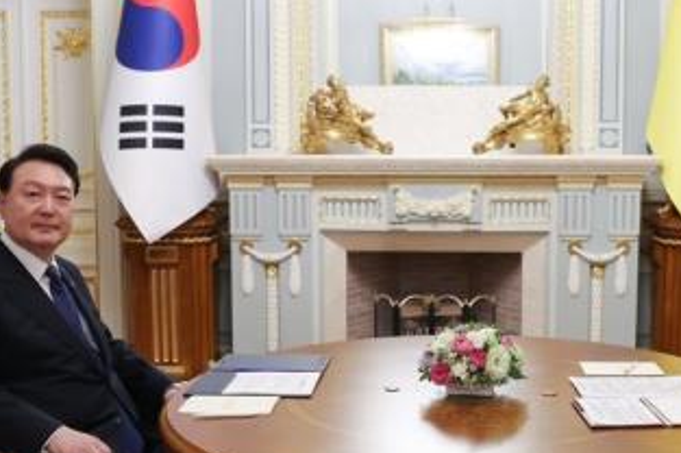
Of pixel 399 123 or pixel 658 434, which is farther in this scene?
pixel 399 123

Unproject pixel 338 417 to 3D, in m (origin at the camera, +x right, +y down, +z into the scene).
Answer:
(0.00, 0.35, 1.71)

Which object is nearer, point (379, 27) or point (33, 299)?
point (33, 299)

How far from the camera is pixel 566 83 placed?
4.35m

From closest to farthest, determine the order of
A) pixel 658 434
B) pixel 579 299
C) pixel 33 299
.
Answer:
pixel 658 434 → pixel 33 299 → pixel 579 299

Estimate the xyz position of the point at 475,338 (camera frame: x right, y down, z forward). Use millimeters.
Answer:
(263, 219, 1803)

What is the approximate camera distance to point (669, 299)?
4.07 meters

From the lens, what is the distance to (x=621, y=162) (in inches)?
159

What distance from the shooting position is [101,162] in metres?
4.68

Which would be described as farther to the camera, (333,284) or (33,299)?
(333,284)

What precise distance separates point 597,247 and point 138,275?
82.2 inches

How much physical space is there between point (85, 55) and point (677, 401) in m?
4.09

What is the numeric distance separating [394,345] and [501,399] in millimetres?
577

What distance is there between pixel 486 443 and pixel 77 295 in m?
1.04

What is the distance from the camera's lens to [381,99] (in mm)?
4514

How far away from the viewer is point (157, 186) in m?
4.22

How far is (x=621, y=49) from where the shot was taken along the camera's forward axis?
4271 mm

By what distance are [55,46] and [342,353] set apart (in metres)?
3.47

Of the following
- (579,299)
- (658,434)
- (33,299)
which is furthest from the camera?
(579,299)

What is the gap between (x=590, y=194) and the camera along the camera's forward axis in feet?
13.5

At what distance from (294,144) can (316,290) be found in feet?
2.37

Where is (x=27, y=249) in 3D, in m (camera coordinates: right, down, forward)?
(-0.63, 0.05, 1.99)

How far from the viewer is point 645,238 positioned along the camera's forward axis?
4.31 m
